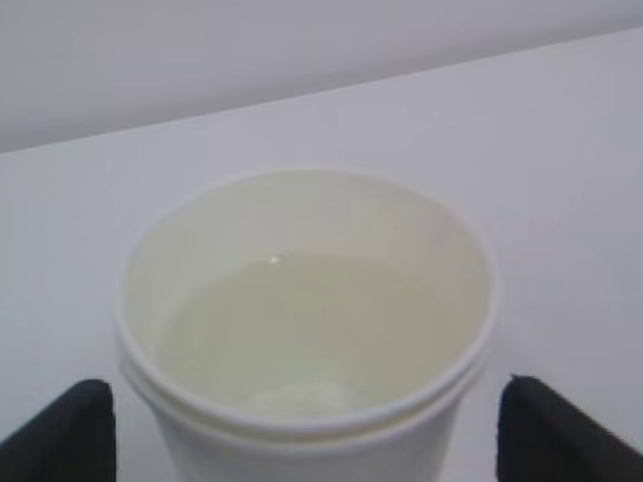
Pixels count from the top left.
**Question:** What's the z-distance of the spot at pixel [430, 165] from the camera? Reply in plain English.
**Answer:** 32.4 cm.

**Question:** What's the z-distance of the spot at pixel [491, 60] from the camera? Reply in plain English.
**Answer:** 42.8 cm.

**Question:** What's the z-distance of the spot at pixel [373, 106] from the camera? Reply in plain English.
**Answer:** 37.9 cm.

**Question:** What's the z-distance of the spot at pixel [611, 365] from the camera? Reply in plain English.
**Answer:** 21.7 cm.

